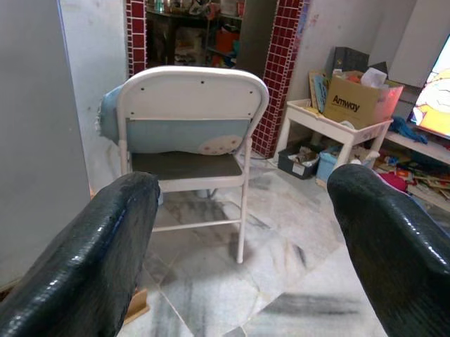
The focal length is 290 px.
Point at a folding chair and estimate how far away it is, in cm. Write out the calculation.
Pixel: (190, 134)
Edges: (118, 146), (249, 168)
Size in pixels = sqrt((249 - 118)**2 + (168 - 146)**2) = 133 px
True size ~ 43.7 cm
Depth = focal length * true size / size in pixels = 290 * 43.7 / 133 = 95.3 cm
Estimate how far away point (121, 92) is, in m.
0.716
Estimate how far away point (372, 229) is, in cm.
7.4
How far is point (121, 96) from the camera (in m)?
0.727
